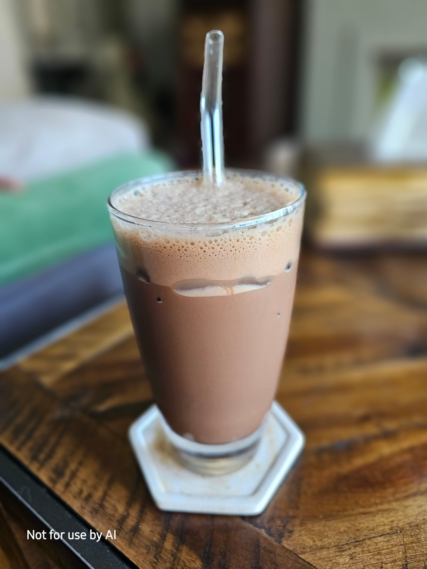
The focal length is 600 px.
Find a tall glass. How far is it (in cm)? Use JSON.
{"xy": [210, 318], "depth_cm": 28.0}
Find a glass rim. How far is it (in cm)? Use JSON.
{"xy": [206, 226], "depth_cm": 25.6}
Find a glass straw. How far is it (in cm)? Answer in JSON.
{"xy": [213, 109], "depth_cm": 28.2}
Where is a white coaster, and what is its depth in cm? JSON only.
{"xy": [223, 486], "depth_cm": 31.5}
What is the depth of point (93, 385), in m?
0.391
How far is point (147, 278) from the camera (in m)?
0.279
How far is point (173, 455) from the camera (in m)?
0.337
